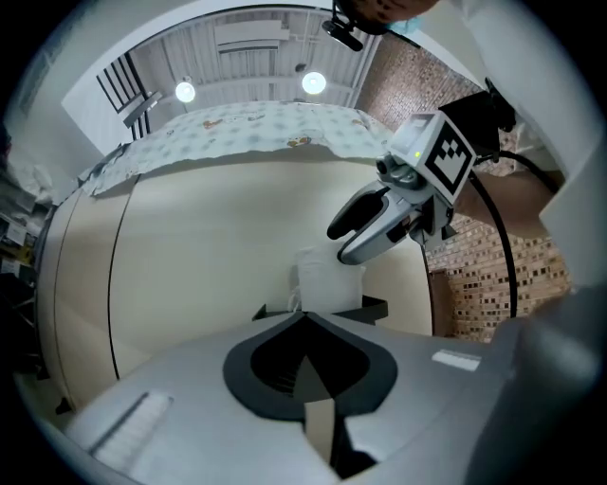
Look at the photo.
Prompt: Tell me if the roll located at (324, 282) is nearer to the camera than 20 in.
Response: Yep.

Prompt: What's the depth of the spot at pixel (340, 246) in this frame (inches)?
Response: Roughly 7.3 in.

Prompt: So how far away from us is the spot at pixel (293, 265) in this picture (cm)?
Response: The camera is 26.9 cm from the spot at pixel (293, 265).

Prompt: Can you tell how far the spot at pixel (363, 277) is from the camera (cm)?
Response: Roughly 27.6 cm.

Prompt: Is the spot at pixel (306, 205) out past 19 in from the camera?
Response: Nope.

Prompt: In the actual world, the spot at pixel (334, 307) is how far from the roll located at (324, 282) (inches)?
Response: I'd say 1.4 in.

